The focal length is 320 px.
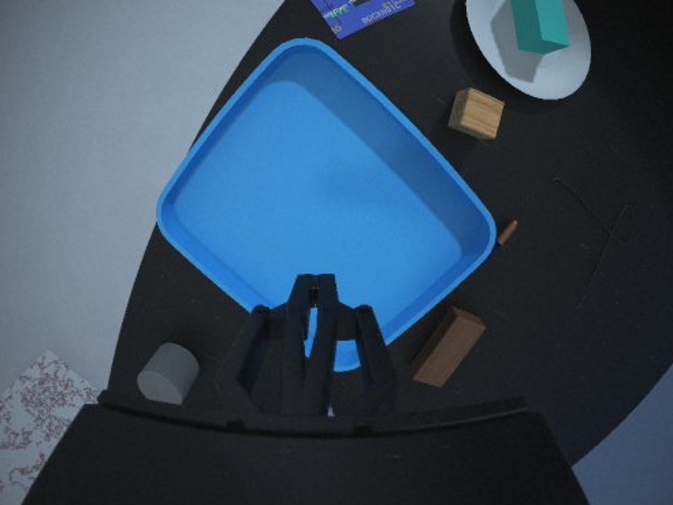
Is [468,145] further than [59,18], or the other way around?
[59,18]

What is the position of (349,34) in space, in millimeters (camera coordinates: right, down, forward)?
(13, -201, 245)

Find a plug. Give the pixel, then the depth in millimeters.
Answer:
(502, 237), 299 millimeters

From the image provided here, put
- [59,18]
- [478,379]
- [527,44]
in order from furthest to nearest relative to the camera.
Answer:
[59,18] > [478,379] > [527,44]

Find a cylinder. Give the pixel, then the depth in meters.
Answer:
(168, 374), 0.316 meters

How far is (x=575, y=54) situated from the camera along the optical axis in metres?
0.225

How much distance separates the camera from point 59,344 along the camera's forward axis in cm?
123.1

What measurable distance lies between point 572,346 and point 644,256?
0.181 m

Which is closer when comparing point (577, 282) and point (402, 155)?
point (402, 155)

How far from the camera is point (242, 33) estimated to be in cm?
78.1

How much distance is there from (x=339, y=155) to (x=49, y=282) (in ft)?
5.392

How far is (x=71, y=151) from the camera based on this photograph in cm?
89.3

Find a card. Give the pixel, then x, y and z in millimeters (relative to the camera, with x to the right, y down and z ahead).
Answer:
(361, 0), at (25, -236, 231)

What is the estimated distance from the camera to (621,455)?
40.1 centimetres

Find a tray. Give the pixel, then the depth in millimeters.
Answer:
(323,197), 296 millimeters

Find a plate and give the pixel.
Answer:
[502,36]

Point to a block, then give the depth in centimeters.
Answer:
(476, 114), 23.5 centimeters

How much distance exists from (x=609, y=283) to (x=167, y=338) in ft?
1.999

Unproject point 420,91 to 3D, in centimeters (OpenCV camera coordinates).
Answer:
(7.9, -15.0, 26.2)

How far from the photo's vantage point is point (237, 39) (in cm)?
78.7

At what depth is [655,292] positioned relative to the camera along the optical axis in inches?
13.16

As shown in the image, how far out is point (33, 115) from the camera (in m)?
0.827

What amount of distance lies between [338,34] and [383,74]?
0.057 meters
